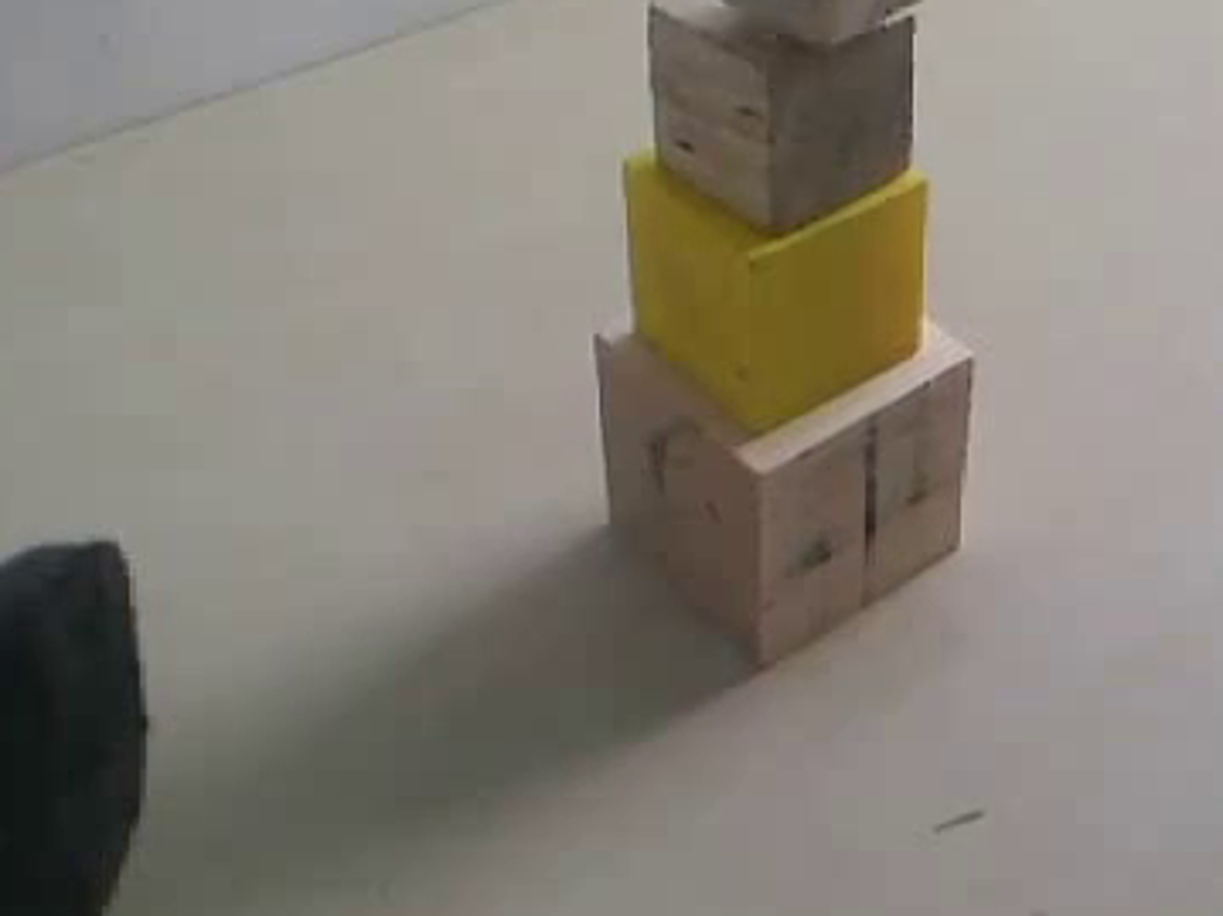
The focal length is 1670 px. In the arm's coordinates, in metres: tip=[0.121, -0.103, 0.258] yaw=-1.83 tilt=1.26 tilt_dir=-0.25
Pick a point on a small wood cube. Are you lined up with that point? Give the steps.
Small wood cube: at (781, 529)
Where the gripper would land if it went straight down: below the picture
Offset right in the picture ≈ -0.001 m
Offset up in the picture ≈ 0.236 m
Picture right, in the arm's axes = (cos(yaw), sin(yaw)) = (cos(-1.83), sin(-1.83)) = (-0.256, -0.967)
Picture up, in the arm's axes = (-sin(yaw), cos(yaw)) = (0.967, -0.256)
Move = offset right · picture right + offset up · picture up = -0.001 · (-0.256, -0.967) + 0.236 · (0.967, -0.256) = (0.228, -0.059) m
New position = tip + move = (0.121, -0.103) + (0.228, -0.059) = (0.349, -0.162) m
Distance to move = √(0.228² + (-0.059)²) = 0.236 m
Lined up (within 0.02 m)? 0.236 ≥ 0.02, so no
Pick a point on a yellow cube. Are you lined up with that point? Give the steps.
Yellow cube: at (781, 321)
Where the gripper would land if it went straight down: below the picture
Offset right in the picture ≈ -0.001 m
Offset up in the picture ≈ 0.253 m
Picture right, in the arm's axes = (cos(yaw), sin(yaw)) = (cos(-1.83), sin(-1.83)) = (-0.256, -0.967)
Picture up, in the arm's axes = (-sin(yaw), cos(yaw)) = (0.967, -0.256)
Move = offset right · picture right + offset up · picture up = -0.001 · (-0.256, -0.967) + 0.253 · (0.967, -0.256) = (0.245, -0.064) m
New position = tip + move = (0.121, -0.103) + (0.245, -0.064) = (0.366, -0.167) m
Distance to move = √(0.245² + (-0.064)²) = 0.253 m
Lined up (within 0.02 m)? 0.253 ≥ 0.02, so no
